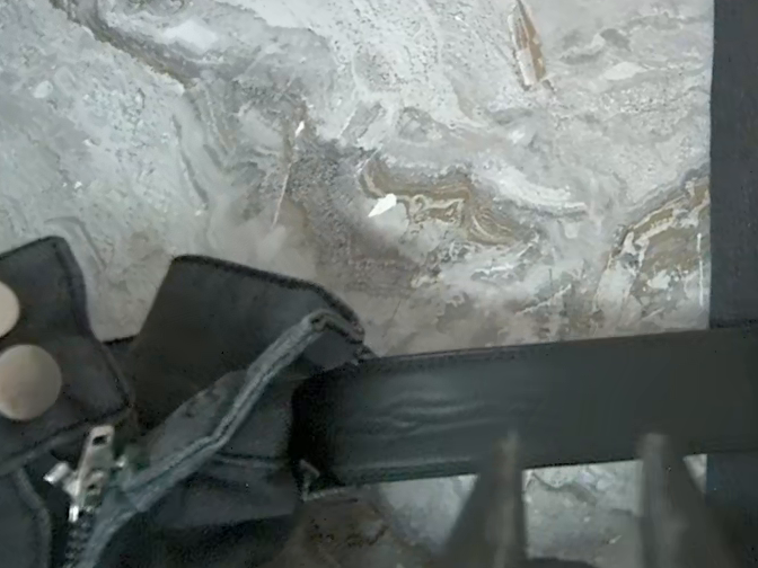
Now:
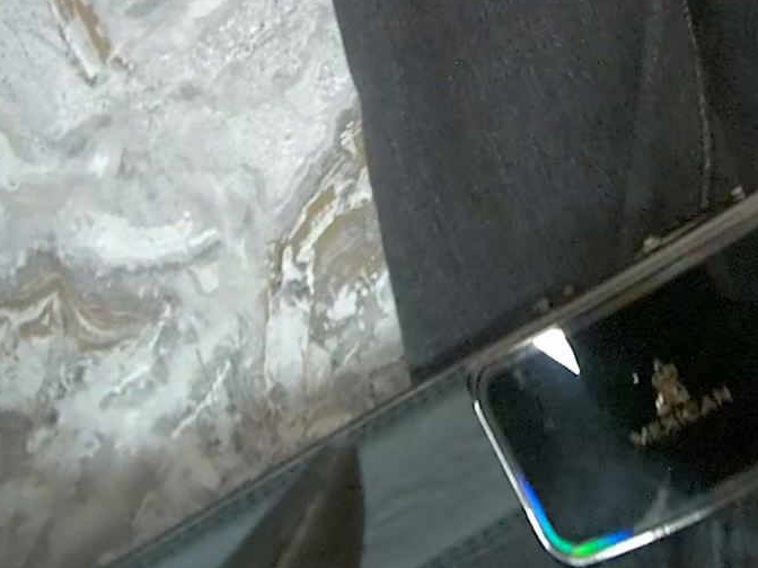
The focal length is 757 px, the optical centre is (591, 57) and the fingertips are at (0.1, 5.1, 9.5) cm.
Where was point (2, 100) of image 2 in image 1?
[461, 75]
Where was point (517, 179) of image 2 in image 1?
out of view
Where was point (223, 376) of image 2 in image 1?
[564, 292]
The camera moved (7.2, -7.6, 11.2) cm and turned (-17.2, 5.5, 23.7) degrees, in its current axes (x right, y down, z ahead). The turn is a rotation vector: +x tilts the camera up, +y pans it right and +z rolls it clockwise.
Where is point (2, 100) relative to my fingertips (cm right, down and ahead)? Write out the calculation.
In image 1: (461, 75)
Lens distortion: small
Without the rotation = (461, 75) rotated by (17.2, -5.5, -23.7) degrees = (353, -83)
Shift in x = 353 - 2 = 351 px
Pixels from centre = 353 - 591 = -238 px
Depth = (focal length × move right - pixels from centre × move ahead) / shift = (757 × 7.2 - (-238) × 11.2) / 351 = (5450.4 - (-2665.6)) / 351 = 8116 / 351 = 23.1 cm
Right of the camera = (x - centre x) × depth / focal length = (2 - 591) × 23.1 / 757 = -18.0 cm
Down from the camera = (y - centre y) × depth / focal length = (100 - 57) × 23.1 / 757 = 1.3 cm
Offset = (right, down, depth) - fingertips = (-18.0, 1.3, 23.1) - (0.1, 5.1, 9.5) = (-18.1, -3.8, 13.6) cm
Between the fingers? no
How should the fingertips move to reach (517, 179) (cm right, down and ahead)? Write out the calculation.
In image 1: out of view, so can't triangulate
Depth by eye ≈ 17.0 cm
Right of the camera = (x - centre x) × depth / focal length = (517 - 591) × 17.0 / 757 = -1.7 cm
Down from the camera = (y - centre y) × depth / focal length = (179 - 57) × 17.0 / 757 = 2.7 cm
Offset = (right, down, depth) - fingertips = (-1.7, 2.7, 17.0) - (0.1, 5.1, 9.5) = (-1.8, -2.4, 7.5) cm
Between the fingers? no
